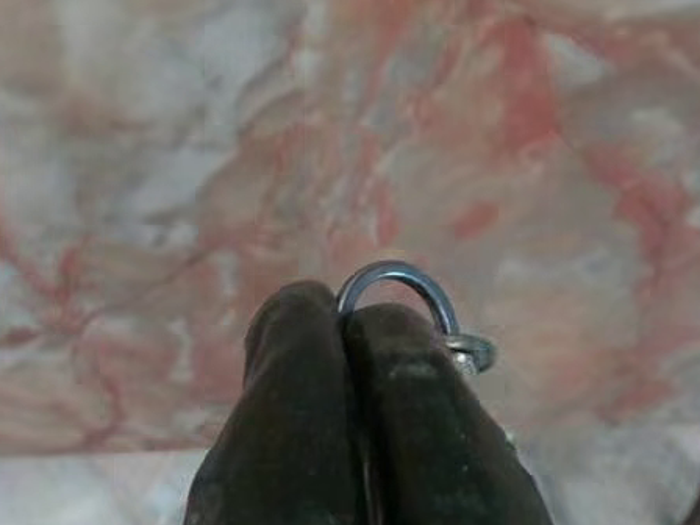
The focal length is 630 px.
Q1. Say the depth of the point at (x=355, y=46). Roughly is fine.
A1. About 214 mm.

Q2. When you look at this photo, can you tell me which of the two, the point at (x=547, y=410) or the point at (x=99, y=128), is positioned farther away from the camera that took it?
A2. The point at (x=547, y=410).

Q3. Figure out whether the point at (x=657, y=35) or the point at (x=142, y=239) is nearer the camera.
A3. The point at (x=657, y=35).

Q4. Measure how far the point at (x=547, y=410) and the point at (x=488, y=313) are from each other. Roughly is fine.
A4. About 173 mm.

Q5. Identify whichever of the point at (x=69, y=132) and the point at (x=488, y=313) lies farther from the camera.
A5. The point at (x=488, y=313).

